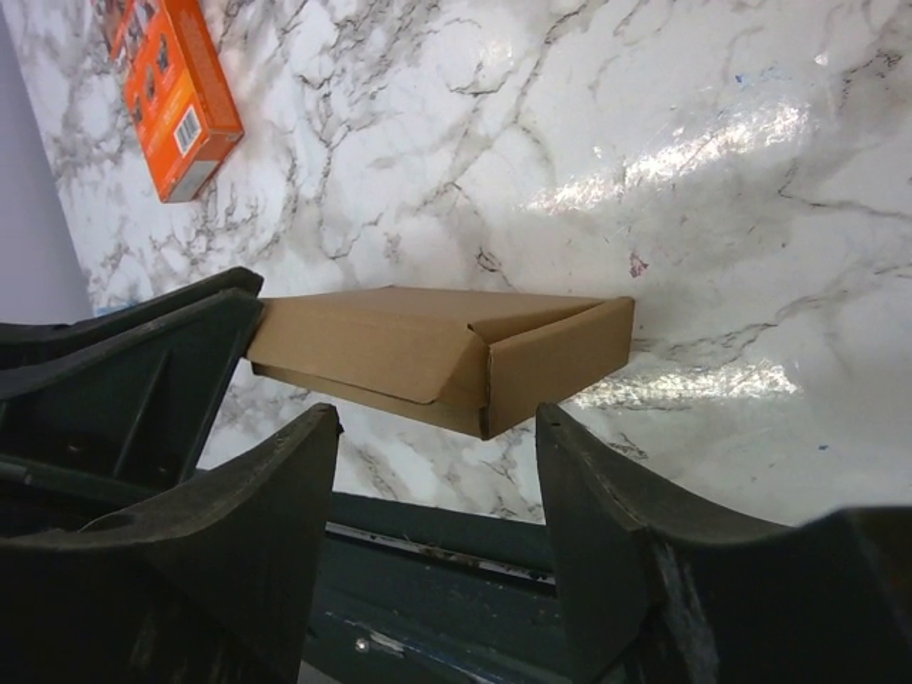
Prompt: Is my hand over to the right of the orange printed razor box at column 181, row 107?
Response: Yes.

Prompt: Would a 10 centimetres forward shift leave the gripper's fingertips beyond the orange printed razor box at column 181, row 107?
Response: No.

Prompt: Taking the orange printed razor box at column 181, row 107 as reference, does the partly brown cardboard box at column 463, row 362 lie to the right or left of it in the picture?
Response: Right.

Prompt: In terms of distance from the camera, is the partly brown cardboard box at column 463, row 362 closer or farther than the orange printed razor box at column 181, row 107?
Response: Closer.

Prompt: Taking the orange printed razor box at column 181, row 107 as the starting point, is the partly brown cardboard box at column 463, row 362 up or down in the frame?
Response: Down.

